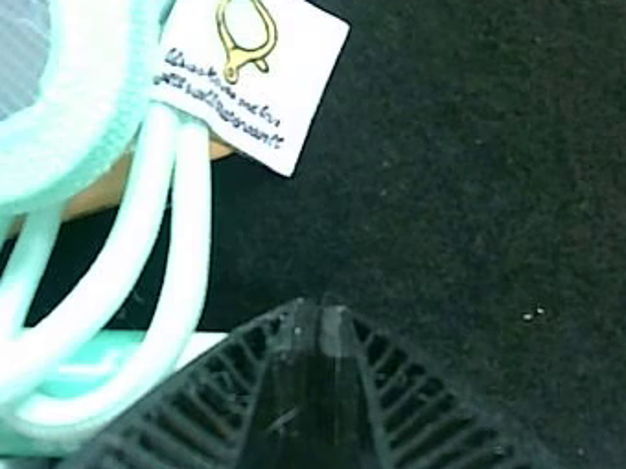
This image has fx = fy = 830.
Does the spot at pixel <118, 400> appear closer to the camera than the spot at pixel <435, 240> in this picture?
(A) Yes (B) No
A
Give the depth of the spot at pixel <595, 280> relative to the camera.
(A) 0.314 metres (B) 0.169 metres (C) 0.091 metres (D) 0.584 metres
B
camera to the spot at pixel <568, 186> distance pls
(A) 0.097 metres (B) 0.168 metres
B
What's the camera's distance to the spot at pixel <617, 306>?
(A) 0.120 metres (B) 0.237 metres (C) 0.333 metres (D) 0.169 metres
D
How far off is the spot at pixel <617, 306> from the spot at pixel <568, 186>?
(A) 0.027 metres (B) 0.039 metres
A
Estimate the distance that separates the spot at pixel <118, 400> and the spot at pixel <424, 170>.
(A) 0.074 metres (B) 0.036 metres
A
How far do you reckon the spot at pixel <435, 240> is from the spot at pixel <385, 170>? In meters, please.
0.018 metres
